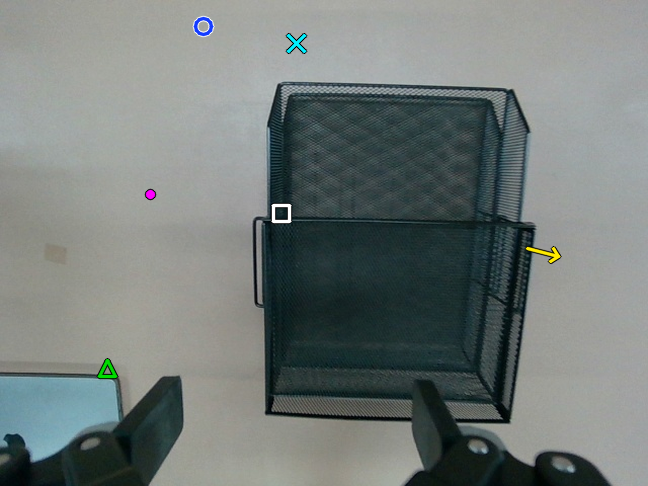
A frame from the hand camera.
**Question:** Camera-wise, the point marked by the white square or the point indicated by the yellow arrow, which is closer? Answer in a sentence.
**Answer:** The point marked by the white square is nearer the lens.

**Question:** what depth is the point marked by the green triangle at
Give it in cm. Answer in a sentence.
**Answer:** The depth is 55cm.

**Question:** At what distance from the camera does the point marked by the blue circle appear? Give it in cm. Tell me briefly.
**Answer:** Close to 46cm.

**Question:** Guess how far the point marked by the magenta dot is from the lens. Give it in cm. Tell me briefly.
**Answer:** About 50cm.

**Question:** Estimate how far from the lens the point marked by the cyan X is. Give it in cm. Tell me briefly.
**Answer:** Somewhere near 47cm.

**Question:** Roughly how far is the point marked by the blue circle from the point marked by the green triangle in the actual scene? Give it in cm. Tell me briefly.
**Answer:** roughly 48cm

